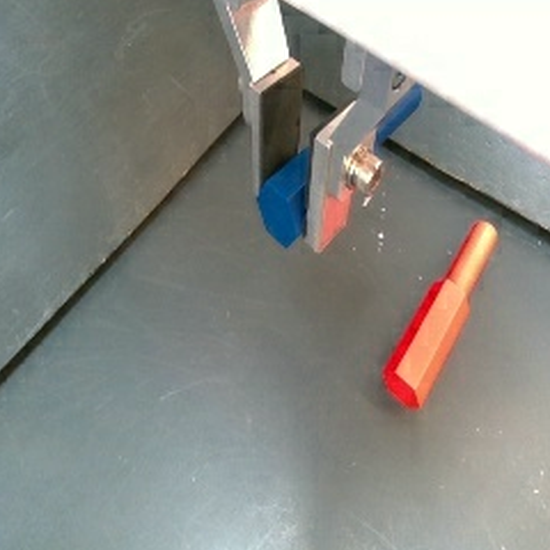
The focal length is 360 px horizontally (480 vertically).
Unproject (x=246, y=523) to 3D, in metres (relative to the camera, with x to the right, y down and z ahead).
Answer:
(-0.014, 0.092, 0.176)

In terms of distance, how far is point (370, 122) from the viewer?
0.357 ft

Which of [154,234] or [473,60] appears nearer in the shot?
[473,60]

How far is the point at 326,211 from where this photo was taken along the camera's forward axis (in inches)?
5.23

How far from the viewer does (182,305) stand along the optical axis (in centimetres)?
23.0

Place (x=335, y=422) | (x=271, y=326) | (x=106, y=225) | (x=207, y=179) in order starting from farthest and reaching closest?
1. (x=207, y=179)
2. (x=106, y=225)
3. (x=271, y=326)
4. (x=335, y=422)

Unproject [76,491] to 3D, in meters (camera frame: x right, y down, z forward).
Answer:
(-0.105, 0.086, 0.188)

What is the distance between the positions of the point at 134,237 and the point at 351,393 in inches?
6.70

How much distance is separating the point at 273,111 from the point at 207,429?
0.131m

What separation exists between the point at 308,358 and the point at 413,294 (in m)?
0.073

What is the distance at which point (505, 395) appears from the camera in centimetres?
19.2

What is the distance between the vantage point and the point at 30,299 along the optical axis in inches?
8.61

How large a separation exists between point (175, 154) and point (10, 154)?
0.100m

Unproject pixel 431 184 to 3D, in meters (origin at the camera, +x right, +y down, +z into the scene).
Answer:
(0.113, -0.049, 0.257)

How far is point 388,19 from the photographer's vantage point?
7.2cm

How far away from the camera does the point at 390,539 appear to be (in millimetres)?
168

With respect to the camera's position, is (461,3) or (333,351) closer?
(461,3)

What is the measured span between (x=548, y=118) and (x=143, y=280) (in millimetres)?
227

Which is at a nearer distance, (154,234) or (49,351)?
(49,351)

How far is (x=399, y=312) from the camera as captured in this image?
21.7cm

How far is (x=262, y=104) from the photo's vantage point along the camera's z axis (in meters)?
0.130

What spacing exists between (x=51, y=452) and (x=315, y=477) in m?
0.146

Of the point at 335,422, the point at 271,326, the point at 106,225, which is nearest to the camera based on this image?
the point at 335,422
